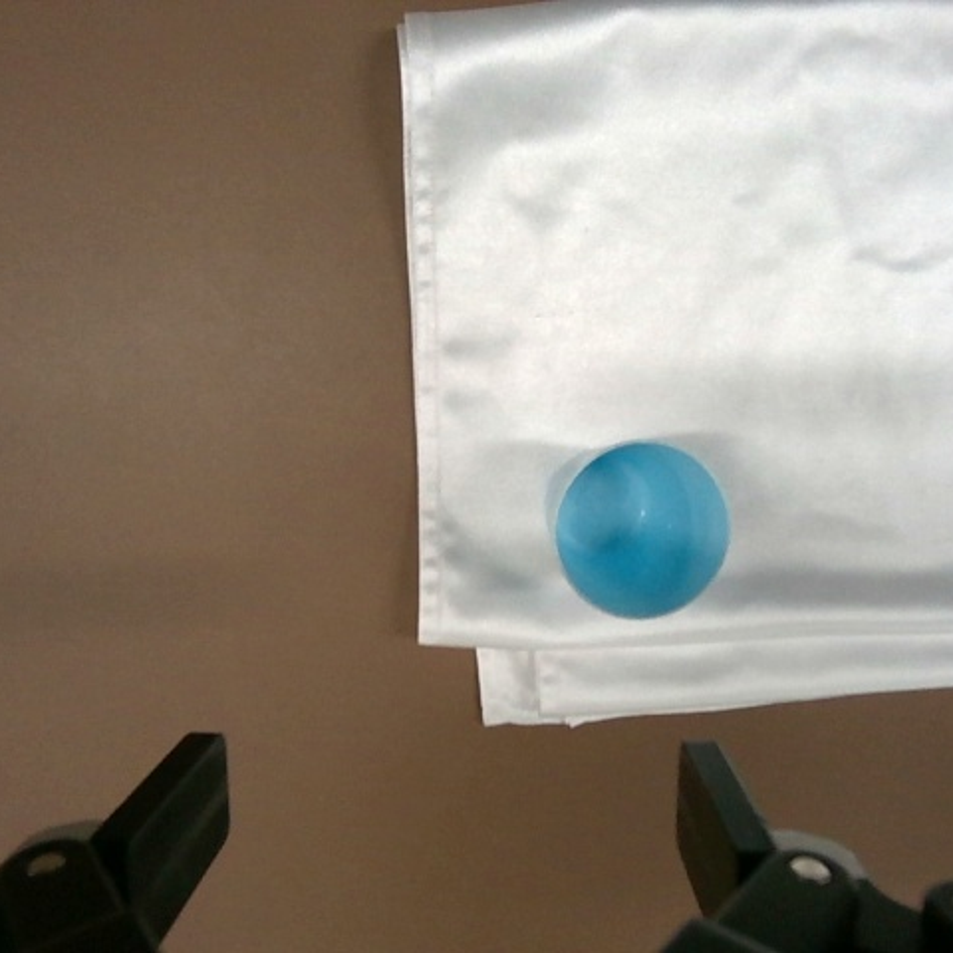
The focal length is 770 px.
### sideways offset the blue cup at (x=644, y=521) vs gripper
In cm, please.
8.0 cm to the right, approximately.

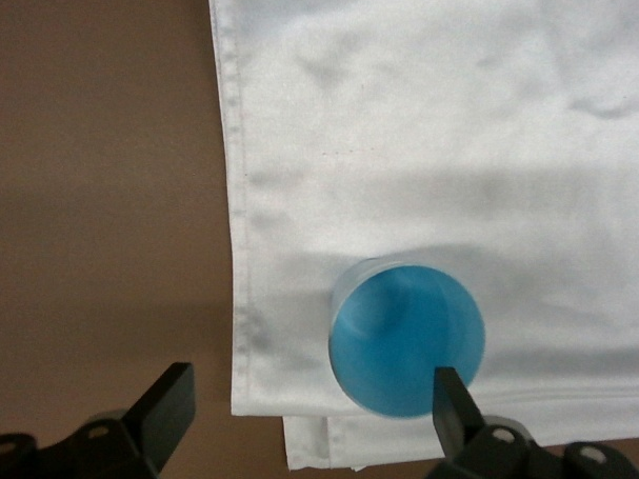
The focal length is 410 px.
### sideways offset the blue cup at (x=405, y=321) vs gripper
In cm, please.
5.3 cm to the right, approximately.

